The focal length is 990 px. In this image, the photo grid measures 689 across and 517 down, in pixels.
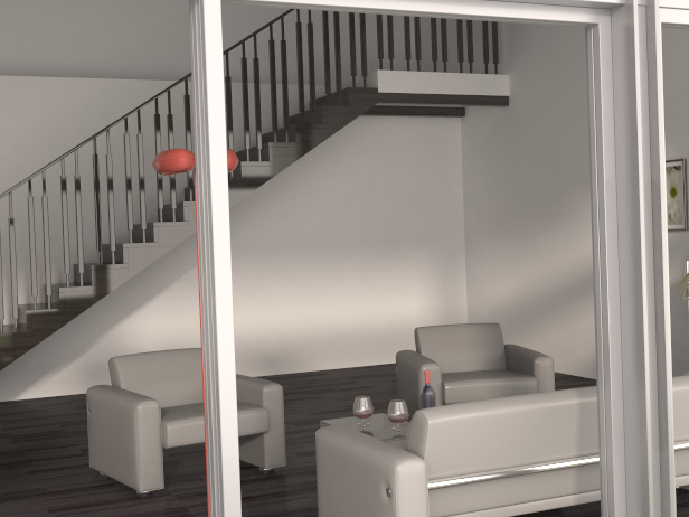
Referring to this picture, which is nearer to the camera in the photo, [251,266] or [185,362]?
[185,362]

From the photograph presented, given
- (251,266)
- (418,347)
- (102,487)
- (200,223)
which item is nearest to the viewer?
(200,223)

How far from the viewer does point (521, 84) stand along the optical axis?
998 cm

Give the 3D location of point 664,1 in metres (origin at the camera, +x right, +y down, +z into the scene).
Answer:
(1.20, -0.96, 3.70)

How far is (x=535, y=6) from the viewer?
3574 millimetres

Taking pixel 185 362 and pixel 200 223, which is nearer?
pixel 200 223

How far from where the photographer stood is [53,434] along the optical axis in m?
7.46

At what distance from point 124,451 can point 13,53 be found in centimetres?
593

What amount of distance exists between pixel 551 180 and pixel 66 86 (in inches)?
186

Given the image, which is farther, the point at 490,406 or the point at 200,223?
the point at 490,406

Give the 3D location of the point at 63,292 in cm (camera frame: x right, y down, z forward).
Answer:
(-238, 29, 842)

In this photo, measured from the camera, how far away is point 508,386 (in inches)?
261

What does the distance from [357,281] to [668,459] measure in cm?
704

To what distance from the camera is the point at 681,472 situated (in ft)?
14.9

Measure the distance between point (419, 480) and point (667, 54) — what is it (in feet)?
17.9

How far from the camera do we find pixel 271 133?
9.89 metres

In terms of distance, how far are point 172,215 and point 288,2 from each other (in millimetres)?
5805

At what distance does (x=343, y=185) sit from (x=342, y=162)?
238 mm

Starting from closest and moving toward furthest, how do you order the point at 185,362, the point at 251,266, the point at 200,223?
the point at 200,223 < the point at 185,362 < the point at 251,266

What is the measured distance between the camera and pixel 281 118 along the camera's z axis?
404 inches

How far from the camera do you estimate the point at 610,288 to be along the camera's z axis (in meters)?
3.71

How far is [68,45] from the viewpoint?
1037 centimetres

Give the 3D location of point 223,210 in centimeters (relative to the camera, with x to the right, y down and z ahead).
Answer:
(-37, -15, 303)
